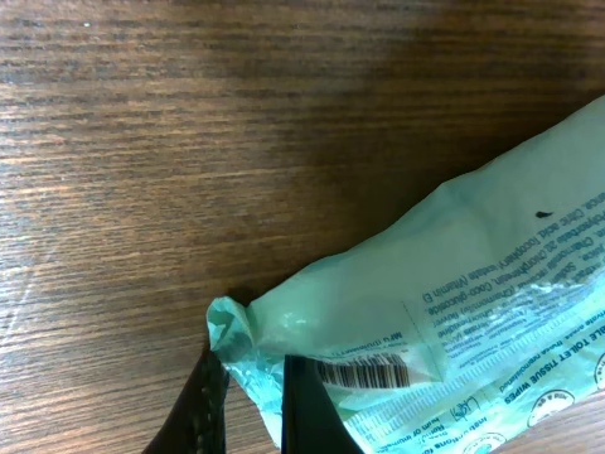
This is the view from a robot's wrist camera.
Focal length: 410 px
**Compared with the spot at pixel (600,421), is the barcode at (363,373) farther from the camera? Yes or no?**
No

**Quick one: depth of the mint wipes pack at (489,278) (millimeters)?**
83

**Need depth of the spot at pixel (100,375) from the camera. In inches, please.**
3.4

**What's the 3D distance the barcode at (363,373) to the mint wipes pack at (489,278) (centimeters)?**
3.1

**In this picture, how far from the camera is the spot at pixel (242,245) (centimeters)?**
8.4

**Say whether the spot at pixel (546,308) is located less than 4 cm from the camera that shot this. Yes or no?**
No

